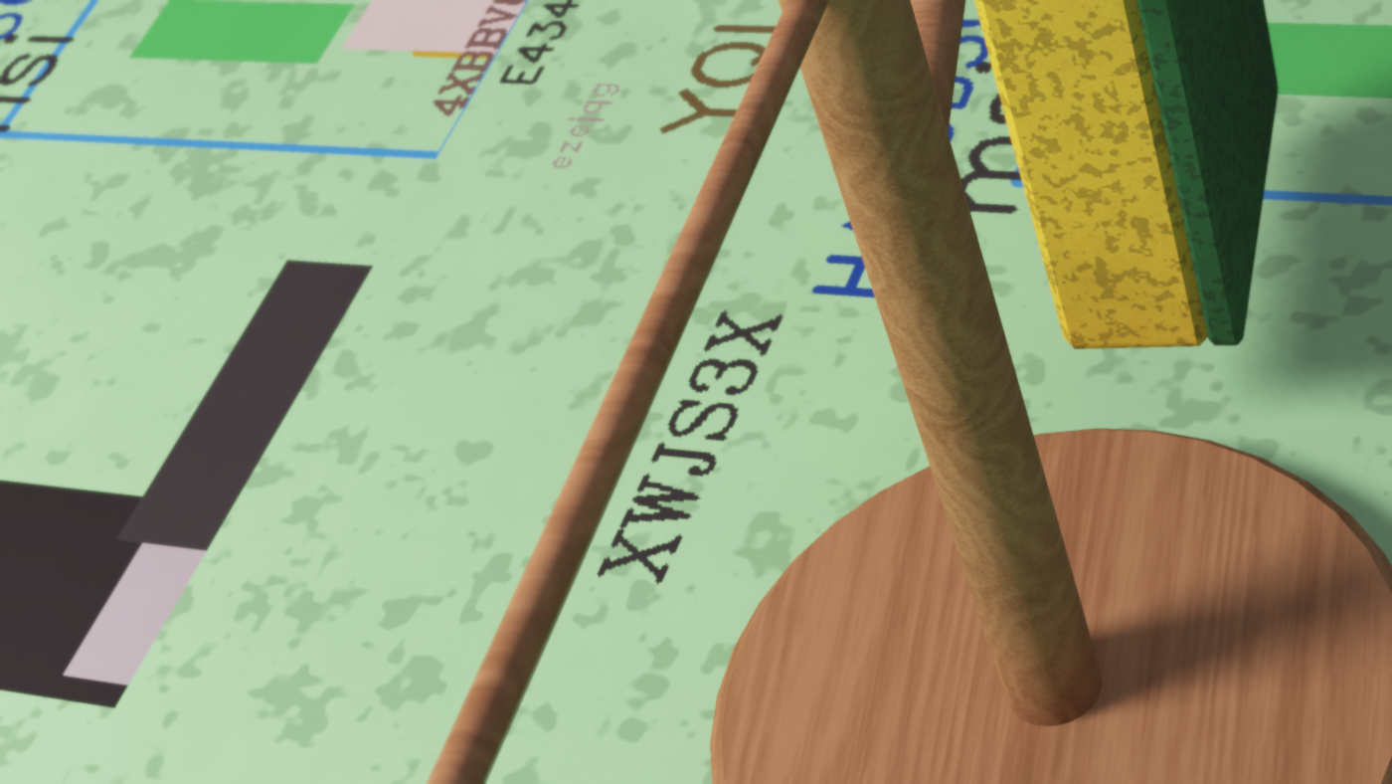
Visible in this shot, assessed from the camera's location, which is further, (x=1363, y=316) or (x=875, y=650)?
(x=1363, y=316)

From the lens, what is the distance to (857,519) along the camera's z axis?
0.53 m

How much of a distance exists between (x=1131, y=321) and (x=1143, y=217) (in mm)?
27

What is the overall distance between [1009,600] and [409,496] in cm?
17.2

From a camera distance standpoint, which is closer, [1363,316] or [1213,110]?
[1213,110]

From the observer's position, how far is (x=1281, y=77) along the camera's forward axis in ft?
1.99

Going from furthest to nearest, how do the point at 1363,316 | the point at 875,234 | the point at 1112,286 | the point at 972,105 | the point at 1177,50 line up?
1. the point at 972,105
2. the point at 1363,316
3. the point at 1112,286
4. the point at 1177,50
5. the point at 875,234

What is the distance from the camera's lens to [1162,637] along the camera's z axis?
1.621 ft

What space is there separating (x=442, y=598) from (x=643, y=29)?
17.7cm

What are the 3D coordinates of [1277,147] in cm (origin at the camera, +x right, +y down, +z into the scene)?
(12.3, -5.2, 59.2)

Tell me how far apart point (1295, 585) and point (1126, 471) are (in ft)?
0.14

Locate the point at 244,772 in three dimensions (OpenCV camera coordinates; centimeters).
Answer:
(-8.9, 7.5, 55.1)

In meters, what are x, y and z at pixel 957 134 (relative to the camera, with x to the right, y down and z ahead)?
(0.058, -0.057, 0.624)

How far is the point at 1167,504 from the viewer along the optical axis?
515mm

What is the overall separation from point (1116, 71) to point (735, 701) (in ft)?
0.44

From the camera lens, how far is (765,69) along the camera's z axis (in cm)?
35.2

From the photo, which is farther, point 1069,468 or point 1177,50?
point 1069,468

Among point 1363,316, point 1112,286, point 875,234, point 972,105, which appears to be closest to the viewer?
point 875,234

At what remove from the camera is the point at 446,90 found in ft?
2.26

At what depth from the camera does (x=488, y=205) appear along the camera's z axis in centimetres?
65.2

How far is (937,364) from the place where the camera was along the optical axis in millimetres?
424

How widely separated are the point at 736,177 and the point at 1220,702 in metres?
0.19

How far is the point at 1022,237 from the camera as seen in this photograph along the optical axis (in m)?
0.59
